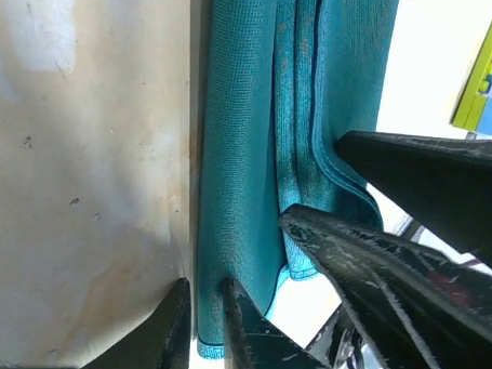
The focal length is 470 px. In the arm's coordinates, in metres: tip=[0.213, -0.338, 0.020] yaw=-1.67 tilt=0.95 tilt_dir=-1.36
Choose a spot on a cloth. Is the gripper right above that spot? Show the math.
Cloth: pixel (302, 21)
Going straight down, the gripper lands at: (203, 288)
Gap right in the image ~ 0.038 m
Gap up in the image ~ 0.075 m
Image right, in the arm's axes = (cos(yaw), sin(yaw)) = (cos(-1.67), sin(-1.67)) = (-0.099, -0.995)
Image up, in the arm's axes = (-sin(yaw), cos(yaw)) = (0.995, -0.099)
Move = gap right * image right + gap up * image up = 0.038 * (-0.099, -0.995) + 0.075 * (0.995, -0.099) = (0.071, -0.045) m
Target = tip + move = (0.213, -0.338) + (0.071, -0.045) = (0.284, -0.383) m
Length of the move = sqrt(0.071**2 + (-0.045)**2) = 0.084 m
Lined up (within 0.02 m)? 0.084 >= 0.02, so no
